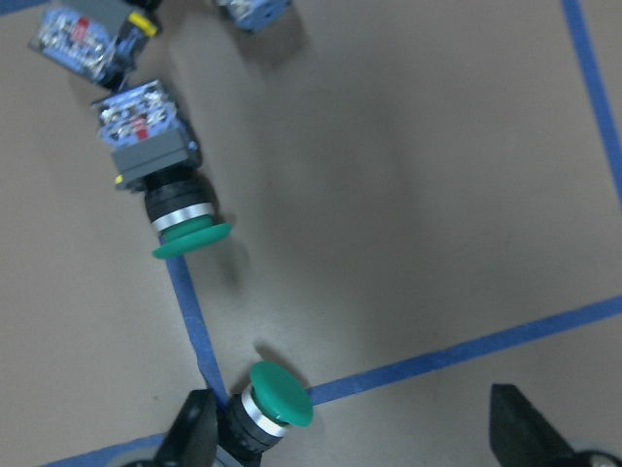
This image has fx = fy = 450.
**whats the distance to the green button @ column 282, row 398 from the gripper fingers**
0.056 m.

